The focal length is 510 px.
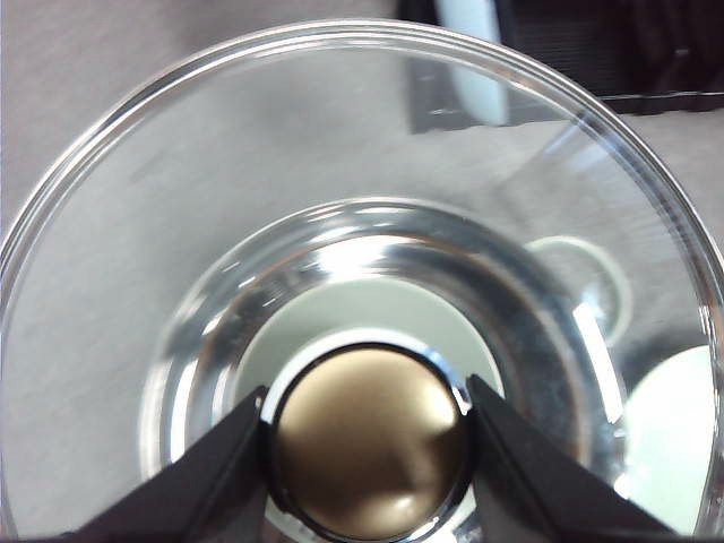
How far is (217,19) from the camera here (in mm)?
462

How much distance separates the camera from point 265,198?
433 millimetres

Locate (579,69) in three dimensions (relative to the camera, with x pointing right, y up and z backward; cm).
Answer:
(17.8, 17.6, -45.2)

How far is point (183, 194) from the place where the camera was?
42.5cm

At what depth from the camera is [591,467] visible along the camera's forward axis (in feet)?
0.692

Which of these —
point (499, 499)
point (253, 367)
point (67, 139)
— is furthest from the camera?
point (67, 139)

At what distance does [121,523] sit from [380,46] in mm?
148

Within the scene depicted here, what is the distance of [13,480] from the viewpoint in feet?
1.227

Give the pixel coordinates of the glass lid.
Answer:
(373, 238)

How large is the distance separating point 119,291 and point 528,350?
1.032ft

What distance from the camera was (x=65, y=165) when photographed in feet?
0.521

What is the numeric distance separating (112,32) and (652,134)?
0.481 metres

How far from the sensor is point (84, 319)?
0.401 meters

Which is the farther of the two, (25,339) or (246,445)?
(25,339)

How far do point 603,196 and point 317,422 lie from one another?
0.417m

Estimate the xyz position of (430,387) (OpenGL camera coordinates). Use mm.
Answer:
(11, -24, -106)

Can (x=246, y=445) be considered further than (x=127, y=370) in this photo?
No

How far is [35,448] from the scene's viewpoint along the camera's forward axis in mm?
379
